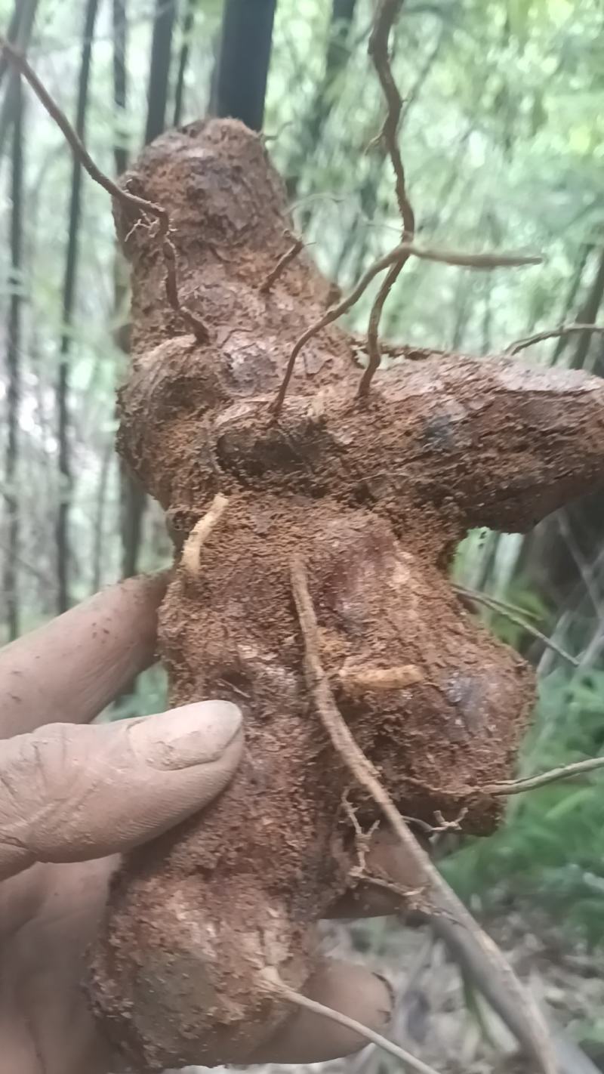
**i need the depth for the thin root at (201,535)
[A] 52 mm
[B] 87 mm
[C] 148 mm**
[C] 148 mm

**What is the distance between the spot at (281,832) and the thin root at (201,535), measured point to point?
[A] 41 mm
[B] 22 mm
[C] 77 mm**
[A] 41 mm

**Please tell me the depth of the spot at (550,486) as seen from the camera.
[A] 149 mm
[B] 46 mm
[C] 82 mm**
[A] 149 mm

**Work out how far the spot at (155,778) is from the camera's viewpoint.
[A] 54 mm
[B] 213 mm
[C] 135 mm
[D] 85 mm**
[C] 135 mm

